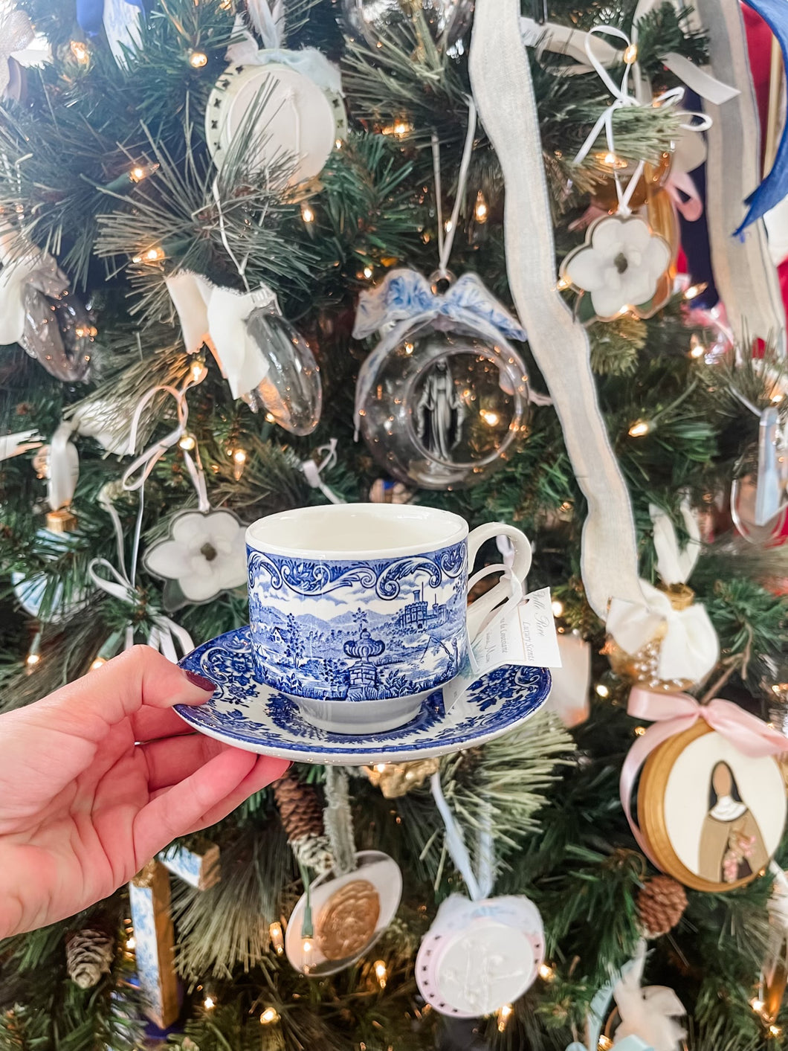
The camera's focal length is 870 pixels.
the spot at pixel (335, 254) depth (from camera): 16.4 inches.
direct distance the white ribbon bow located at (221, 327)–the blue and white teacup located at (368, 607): 5.6 inches.
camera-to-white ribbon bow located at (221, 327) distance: 14.9 inches.
